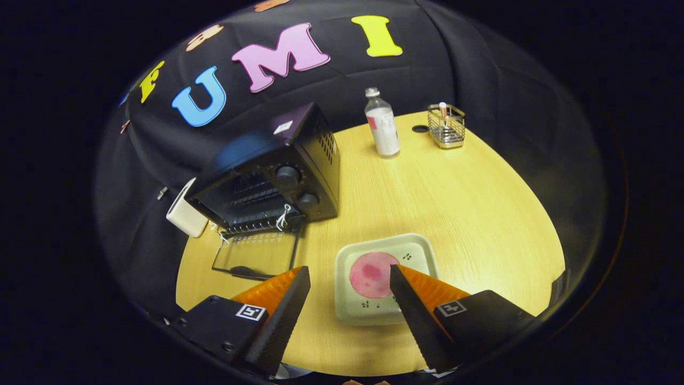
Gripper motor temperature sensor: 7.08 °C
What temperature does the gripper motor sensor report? 7.08 °C
The plate at column 383, row 247 — depth? Use cm. Reply in plain English. About 26.8 cm.
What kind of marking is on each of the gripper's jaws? Each jaw has a square black-and-white marker on it.
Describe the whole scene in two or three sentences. A wide-angle view looks over a light wooden table with a black toaster oven standing open on the left and a pale tray holding a flat pink round item near the front. A bottle and a small wire basket stand toward the back. Behind the table is a dark cloth with large colourful letters on it, and the gripper's black and orange jaws reach in from the bottom.
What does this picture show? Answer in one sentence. A two-jawed gripper is held over a light wooden table with a pink round item on a pale tray, an open black toaster oven, a bottle and a small wire basket.
